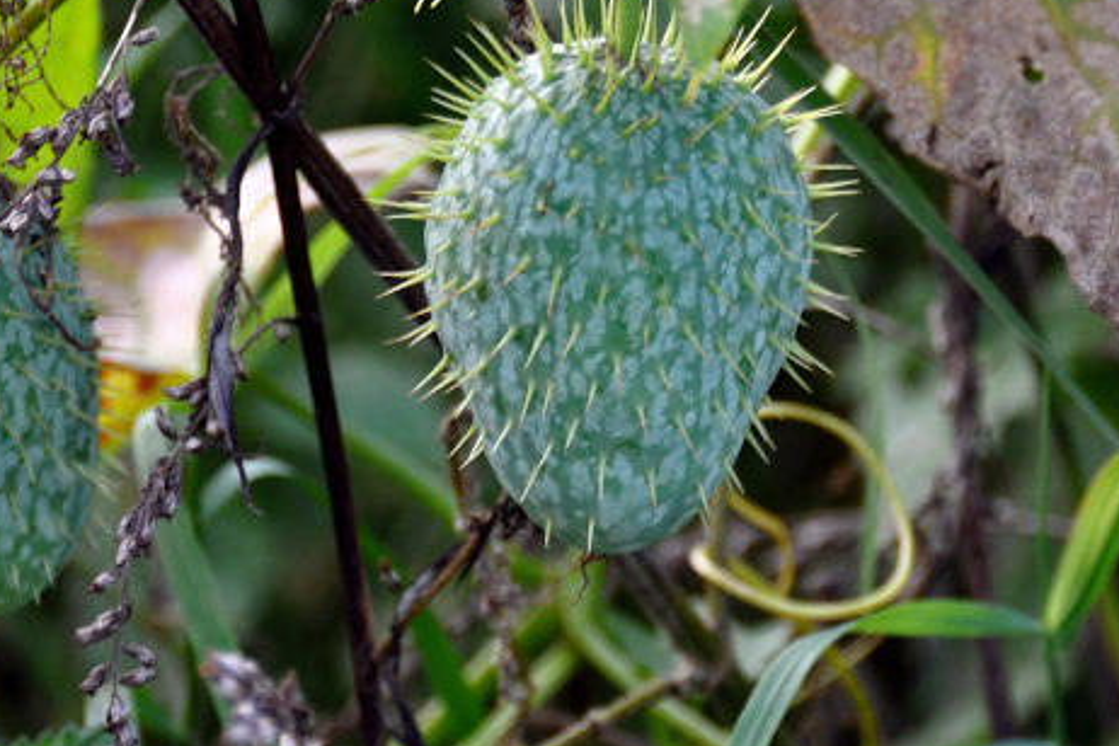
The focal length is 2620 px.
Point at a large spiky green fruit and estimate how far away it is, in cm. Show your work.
Position in the image: (616, 279)
Opposite edges: (604, 551), (628, 47)
Size in pixels = √((628 - 604)² + (551 - 47)²) = 505 px
Real size ≈ 4.3 cm
Depth = focal length · real size / size in pixels = 2620 · 4.3 / 505 = 22.3 cm
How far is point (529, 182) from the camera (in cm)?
22.1
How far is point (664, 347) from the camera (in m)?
0.218
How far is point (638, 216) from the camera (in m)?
0.219
